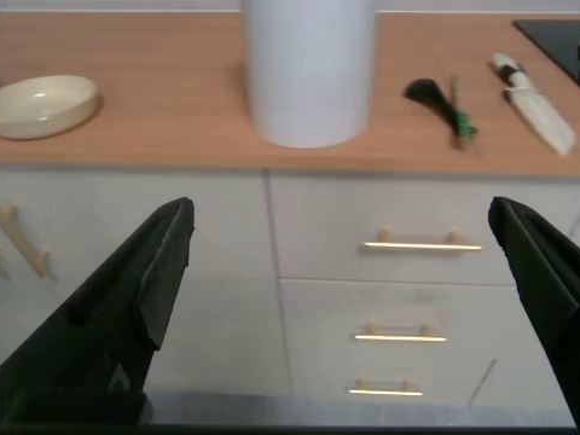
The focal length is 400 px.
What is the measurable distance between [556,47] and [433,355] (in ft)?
1.94

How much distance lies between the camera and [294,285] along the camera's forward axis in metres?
0.61

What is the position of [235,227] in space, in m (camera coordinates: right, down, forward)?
(-0.071, 0.013, 0.529)

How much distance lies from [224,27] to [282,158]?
0.47m

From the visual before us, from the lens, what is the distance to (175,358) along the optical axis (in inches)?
34.15

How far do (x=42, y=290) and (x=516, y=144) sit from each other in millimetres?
770

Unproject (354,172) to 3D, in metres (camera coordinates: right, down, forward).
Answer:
(0.075, -0.052, 0.446)

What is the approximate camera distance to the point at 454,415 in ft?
2.99

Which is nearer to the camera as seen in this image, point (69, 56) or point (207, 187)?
point (207, 187)

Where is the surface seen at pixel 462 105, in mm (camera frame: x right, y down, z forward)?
(222, -144, 492)

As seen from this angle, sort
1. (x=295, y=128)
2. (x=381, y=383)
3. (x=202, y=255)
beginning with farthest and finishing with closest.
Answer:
(x=381, y=383) → (x=202, y=255) → (x=295, y=128)

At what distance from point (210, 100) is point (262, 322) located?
38.5cm

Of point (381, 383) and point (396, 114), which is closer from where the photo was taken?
point (396, 114)

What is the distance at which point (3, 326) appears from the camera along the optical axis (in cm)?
84.0

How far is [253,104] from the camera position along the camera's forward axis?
17.42 inches

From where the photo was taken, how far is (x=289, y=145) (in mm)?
435

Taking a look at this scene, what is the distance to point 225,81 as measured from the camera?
572mm

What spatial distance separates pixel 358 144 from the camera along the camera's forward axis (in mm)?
439

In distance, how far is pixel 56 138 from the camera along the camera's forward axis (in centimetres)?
47.4

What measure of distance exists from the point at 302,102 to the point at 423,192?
7.10 inches

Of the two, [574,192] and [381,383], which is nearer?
[574,192]

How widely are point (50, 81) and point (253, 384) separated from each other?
0.73 metres

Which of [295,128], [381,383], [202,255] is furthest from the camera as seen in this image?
[381,383]
